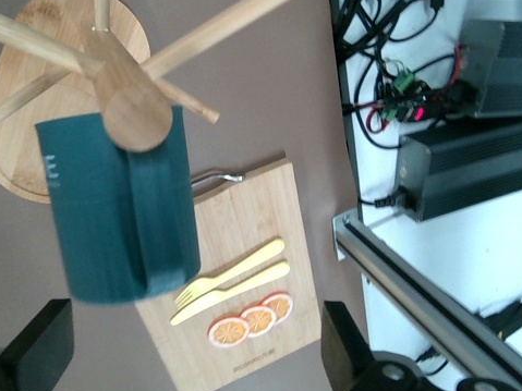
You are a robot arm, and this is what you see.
Approach-axis distance from fingertips to the wooden mug tree located at (107, 73), please. Answer in cm.
=> 1.5cm
To line the hand up with the wooden mug tree located at (107, 73), how far left or right, and how far up or down, in cm?
=> 3.7cm to the left, 9.9cm up
